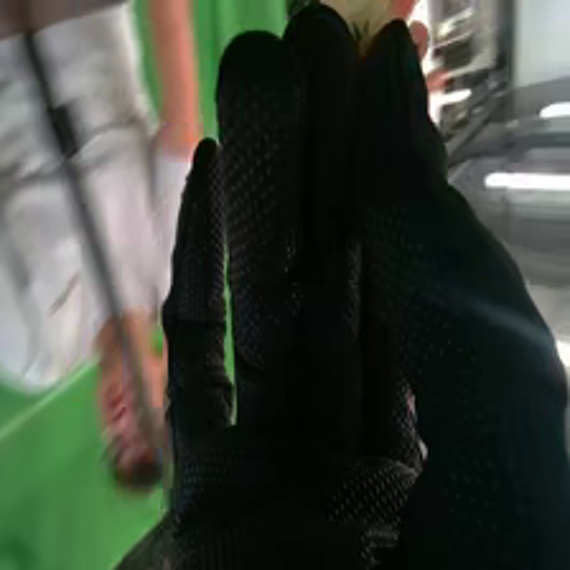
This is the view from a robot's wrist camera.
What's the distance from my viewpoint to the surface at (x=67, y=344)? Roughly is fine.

25 in

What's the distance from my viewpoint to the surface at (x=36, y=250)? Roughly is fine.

22 in

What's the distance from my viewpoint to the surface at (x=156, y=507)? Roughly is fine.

53 in

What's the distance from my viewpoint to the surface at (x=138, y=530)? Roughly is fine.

52 in

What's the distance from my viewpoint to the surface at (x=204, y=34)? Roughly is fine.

46 in

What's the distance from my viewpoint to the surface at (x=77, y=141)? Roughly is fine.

13 in

